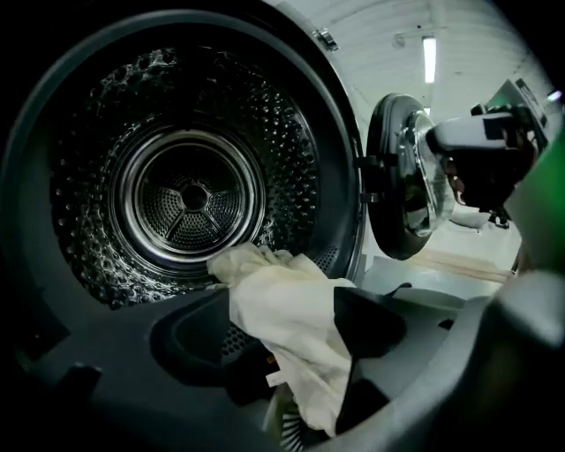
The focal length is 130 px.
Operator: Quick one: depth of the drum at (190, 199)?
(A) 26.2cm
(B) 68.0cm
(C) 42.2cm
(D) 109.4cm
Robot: (C)
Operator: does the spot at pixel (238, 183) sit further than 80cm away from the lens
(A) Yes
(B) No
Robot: (B)
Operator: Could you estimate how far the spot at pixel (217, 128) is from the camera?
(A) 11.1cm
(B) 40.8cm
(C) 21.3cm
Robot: (B)
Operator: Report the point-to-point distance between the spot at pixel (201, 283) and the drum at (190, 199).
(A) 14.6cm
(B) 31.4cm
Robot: (B)
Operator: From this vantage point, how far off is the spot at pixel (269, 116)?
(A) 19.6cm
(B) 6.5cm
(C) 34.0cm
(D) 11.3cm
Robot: (C)
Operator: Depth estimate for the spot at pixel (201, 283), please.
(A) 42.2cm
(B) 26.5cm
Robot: (A)
